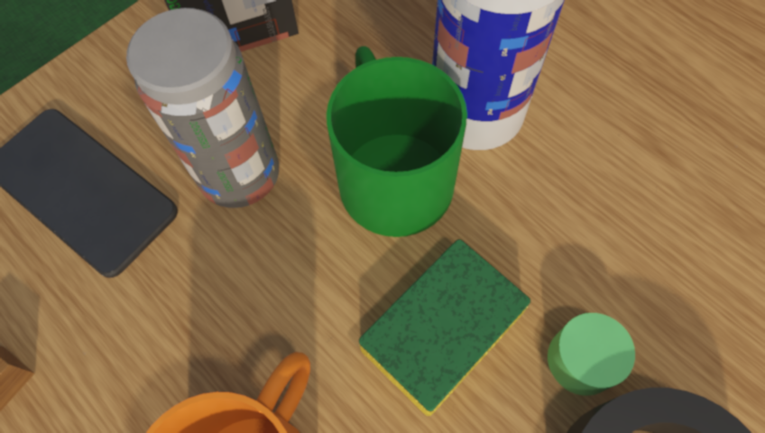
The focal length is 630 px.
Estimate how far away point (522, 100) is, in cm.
44.0
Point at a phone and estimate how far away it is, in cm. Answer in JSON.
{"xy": [83, 192], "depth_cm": 46.8}
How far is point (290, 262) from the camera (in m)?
0.452
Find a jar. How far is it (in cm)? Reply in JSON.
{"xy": [205, 105], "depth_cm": 35.1}
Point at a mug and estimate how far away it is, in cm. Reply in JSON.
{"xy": [396, 137], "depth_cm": 48.7}
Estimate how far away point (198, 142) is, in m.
0.377
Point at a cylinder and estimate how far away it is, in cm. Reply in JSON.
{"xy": [591, 354], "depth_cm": 38.7}
